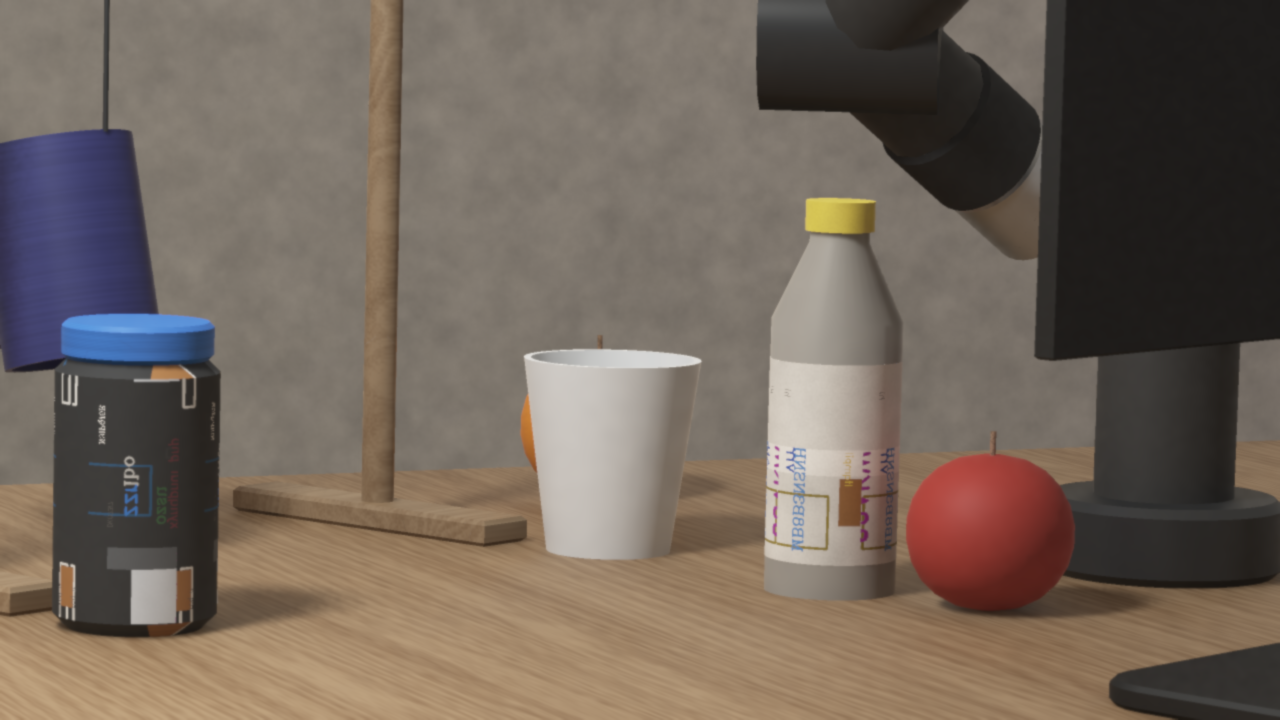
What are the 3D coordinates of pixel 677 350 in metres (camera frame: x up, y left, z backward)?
(0.011, -0.045, -5.224)

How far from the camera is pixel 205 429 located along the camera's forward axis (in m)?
1.719

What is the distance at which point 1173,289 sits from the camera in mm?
1491

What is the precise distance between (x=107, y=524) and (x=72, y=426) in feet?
0.136

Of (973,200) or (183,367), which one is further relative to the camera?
(973,200)

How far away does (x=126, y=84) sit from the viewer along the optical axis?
5023 millimetres

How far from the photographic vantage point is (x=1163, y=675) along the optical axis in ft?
5.353

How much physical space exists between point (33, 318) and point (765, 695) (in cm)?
42.1

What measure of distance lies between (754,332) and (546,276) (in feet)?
0.882

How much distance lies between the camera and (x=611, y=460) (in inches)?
76.55

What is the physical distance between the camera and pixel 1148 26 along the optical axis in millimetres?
1467

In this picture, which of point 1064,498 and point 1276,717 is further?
point 1064,498

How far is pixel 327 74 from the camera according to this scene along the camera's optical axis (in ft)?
16.669

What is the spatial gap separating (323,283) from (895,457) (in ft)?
10.758

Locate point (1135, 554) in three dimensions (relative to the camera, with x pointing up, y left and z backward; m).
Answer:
(-0.086, -0.218, -1.910)

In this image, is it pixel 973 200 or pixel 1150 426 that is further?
pixel 973 200

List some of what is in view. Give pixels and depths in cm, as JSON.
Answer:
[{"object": "bottle", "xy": [834, 416], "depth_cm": 184.6}]

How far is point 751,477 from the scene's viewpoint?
7.395 ft
